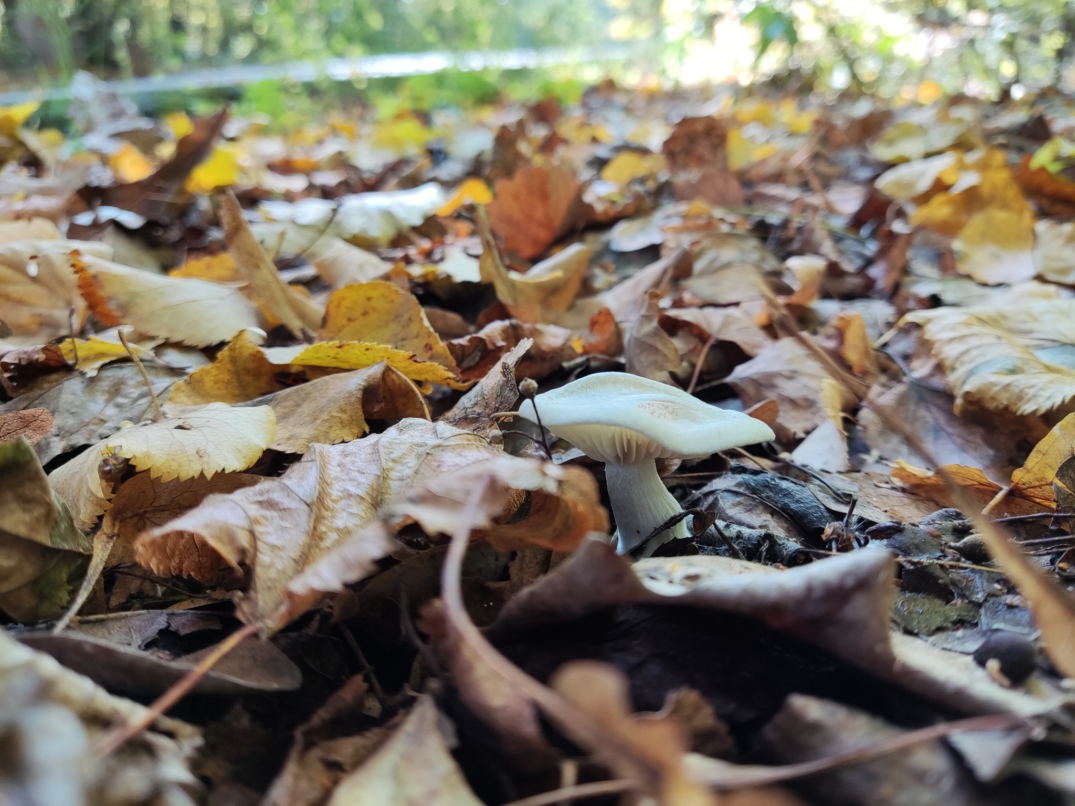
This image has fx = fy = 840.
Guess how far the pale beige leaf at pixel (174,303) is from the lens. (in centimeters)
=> Relative to the camera, the pale beige leaf at pixel (174,303) sits at a depth of 21.9 cm.
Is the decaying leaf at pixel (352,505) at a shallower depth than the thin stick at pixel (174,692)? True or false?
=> False.
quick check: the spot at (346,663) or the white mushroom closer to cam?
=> The nearer to the camera, of the spot at (346,663) and the white mushroom, is the spot at (346,663).
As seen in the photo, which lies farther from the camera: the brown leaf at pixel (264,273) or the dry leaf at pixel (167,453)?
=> In this photo, of the brown leaf at pixel (264,273) and the dry leaf at pixel (167,453), the more distant one is the brown leaf.
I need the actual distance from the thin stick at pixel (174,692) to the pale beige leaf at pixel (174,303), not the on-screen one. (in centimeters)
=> Between the thin stick at pixel (174,692) and the pale beige leaf at pixel (174,303), the distance is 13.3 cm.
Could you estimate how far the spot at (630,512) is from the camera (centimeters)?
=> Seen from the camera, the spot at (630,512) lies at a depth of 16.7 cm.
